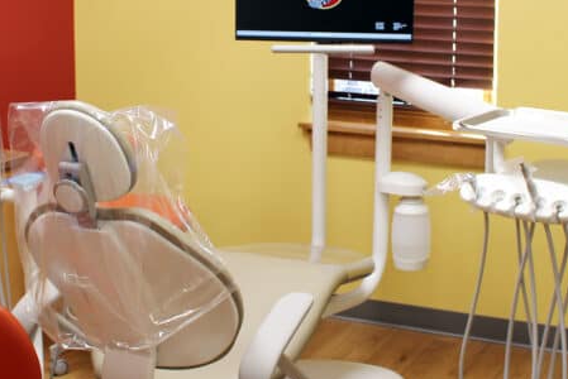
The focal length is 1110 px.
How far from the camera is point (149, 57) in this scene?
4.48 meters

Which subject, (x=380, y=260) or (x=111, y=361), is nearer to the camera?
(x=111, y=361)

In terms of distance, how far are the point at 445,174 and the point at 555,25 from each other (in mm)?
663

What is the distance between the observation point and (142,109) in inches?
89.4

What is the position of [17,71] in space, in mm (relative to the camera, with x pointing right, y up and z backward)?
(-1039, 459, -4264)

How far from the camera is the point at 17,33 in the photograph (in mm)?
4252

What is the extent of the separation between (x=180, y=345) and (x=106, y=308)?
0.67ft

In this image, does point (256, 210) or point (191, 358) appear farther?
point (256, 210)

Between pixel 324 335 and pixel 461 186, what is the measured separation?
1826 mm

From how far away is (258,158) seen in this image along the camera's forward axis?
14.3ft

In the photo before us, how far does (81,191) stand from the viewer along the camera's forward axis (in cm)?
218

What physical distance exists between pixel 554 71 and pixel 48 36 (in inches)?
79.0

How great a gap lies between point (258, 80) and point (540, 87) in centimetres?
110

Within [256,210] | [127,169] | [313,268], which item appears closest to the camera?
[127,169]

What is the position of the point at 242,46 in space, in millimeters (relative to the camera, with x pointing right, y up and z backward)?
(-163, 561, -4298)

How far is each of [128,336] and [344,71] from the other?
2054 millimetres

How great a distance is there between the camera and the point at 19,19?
14.0 ft

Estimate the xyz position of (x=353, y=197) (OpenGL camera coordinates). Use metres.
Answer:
(0.26, -0.03, -4.21)

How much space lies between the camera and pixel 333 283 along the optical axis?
9.32 feet

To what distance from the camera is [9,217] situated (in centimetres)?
387

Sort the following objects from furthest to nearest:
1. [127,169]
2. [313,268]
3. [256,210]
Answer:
1. [256,210]
2. [313,268]
3. [127,169]

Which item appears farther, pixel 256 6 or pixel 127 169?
pixel 256 6

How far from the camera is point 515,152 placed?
387cm
